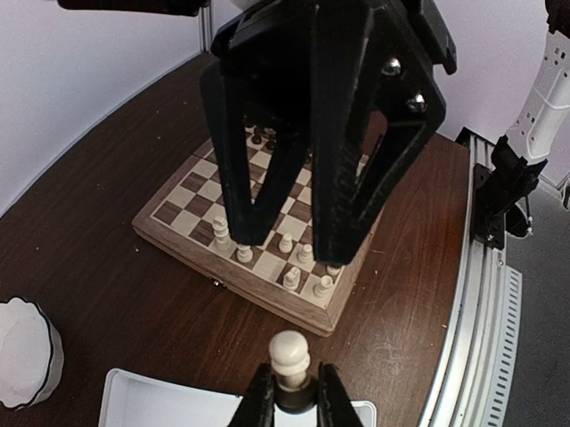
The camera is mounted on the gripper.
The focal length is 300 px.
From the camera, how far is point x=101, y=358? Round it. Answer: 11 inches.
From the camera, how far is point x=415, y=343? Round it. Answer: 13 inches.
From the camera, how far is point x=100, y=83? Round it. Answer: 19 inches.
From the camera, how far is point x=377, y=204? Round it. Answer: 4 inches.
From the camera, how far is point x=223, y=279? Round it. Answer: 13 inches.
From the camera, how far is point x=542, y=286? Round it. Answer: 15 inches.
